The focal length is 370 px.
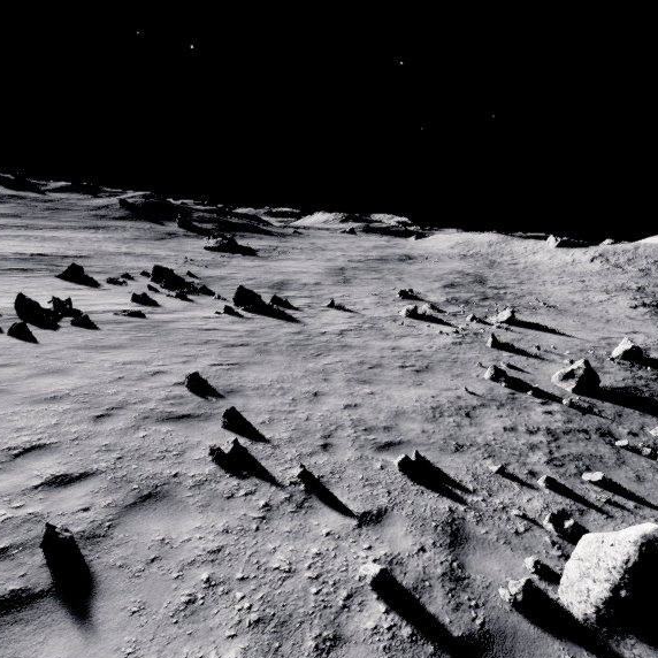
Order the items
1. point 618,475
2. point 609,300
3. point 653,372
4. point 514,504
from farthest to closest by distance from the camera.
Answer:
point 609,300 > point 653,372 > point 618,475 > point 514,504

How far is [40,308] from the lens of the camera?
47.2ft

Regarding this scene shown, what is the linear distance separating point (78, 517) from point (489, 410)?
384 inches

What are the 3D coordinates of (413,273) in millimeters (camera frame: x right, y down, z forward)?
(11440, -7492, 49389)

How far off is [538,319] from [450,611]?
90.5 feet

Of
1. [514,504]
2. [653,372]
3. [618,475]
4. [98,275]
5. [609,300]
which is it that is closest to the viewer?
[514,504]

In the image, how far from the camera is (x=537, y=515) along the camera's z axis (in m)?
5.74

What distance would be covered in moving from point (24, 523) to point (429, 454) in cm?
622

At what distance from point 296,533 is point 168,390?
17.1 feet

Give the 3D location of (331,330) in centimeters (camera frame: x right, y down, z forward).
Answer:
(16, 10, 1841)

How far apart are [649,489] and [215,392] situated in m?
9.53

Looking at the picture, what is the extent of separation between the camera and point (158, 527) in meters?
4.32

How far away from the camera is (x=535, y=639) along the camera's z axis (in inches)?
143

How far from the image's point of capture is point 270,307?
76.2 feet

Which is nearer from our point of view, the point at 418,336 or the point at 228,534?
the point at 228,534

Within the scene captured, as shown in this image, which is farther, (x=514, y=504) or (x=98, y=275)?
(x=98, y=275)

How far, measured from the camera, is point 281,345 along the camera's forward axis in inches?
563

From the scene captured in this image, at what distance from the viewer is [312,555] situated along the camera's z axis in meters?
4.25

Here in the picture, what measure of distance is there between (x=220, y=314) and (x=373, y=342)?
8.37 m

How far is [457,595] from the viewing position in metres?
3.98

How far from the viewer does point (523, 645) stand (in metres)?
3.54

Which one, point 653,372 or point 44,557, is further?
point 653,372

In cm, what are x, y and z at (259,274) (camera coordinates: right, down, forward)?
(-713, -561, 3819)
